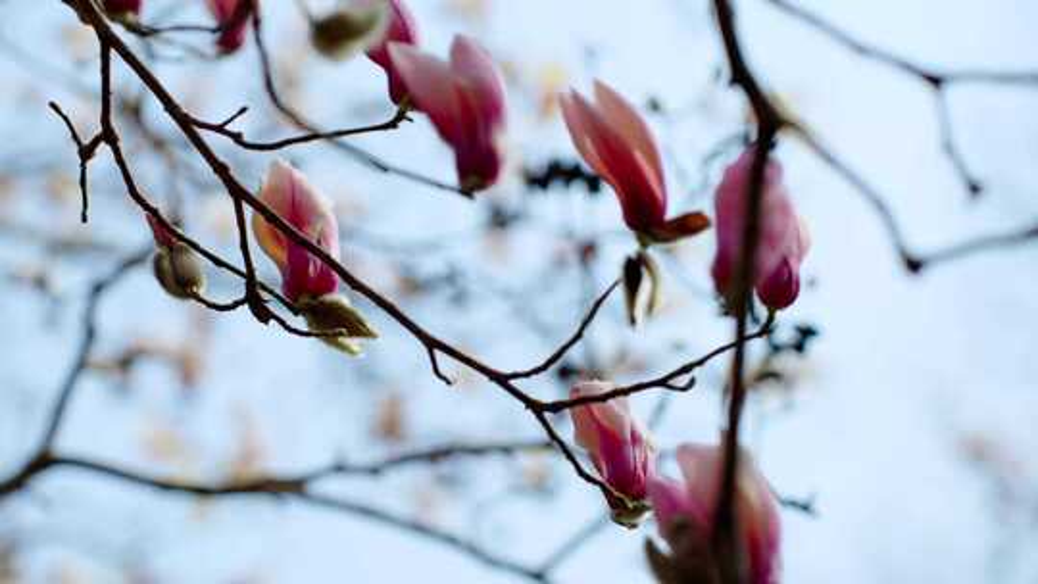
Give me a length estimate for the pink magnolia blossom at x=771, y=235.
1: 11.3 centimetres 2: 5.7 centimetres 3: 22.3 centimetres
2
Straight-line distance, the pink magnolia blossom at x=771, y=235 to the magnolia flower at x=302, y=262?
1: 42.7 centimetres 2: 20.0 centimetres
2
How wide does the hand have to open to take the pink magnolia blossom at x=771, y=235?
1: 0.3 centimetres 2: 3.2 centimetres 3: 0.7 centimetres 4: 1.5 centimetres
2
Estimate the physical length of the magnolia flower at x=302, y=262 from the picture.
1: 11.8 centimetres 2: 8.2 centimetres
2
